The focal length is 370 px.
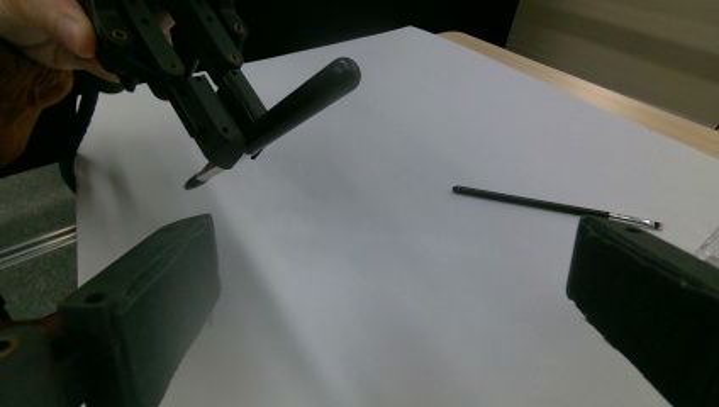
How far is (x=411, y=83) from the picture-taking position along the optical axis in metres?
0.450

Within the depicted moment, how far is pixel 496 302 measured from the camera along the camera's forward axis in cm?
22.3

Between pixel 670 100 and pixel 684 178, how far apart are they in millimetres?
1204

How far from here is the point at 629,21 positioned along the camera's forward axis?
120.8 centimetres

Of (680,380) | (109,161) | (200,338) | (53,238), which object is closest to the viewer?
(680,380)

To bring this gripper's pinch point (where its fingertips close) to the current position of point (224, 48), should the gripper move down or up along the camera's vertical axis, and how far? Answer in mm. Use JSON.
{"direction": "up", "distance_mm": 84}

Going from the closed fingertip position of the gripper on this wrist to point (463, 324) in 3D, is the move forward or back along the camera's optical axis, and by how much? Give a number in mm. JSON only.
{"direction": "forward", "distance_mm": 101}

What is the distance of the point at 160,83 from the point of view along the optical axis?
0.163 m

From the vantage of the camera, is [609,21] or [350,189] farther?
[609,21]

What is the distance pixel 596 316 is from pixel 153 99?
480 millimetres

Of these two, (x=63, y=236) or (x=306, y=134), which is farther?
(x=63, y=236)

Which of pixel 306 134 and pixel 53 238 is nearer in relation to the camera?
pixel 306 134

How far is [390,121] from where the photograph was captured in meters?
0.383

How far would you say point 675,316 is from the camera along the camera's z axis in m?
0.064

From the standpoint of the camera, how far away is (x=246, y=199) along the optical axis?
0.298 metres

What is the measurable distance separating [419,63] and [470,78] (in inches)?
3.01

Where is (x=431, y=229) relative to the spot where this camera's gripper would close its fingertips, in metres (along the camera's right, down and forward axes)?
(0.044, 0.013, 0.157)

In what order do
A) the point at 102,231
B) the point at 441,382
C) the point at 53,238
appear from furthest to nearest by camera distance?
the point at 53,238, the point at 102,231, the point at 441,382

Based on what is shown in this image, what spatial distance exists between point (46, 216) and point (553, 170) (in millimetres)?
1522

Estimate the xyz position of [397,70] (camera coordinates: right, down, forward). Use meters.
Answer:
(0.050, -0.172, 0.478)

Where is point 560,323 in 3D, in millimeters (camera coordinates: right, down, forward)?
(117, 70, 212)

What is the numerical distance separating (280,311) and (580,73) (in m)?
1.582

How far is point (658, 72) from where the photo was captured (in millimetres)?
1194

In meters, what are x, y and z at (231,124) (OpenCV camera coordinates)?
(-0.058, -0.035, 0.166)

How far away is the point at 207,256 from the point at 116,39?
0.410ft

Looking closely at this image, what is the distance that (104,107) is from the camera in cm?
41.8

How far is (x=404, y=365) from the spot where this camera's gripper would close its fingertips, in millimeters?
118
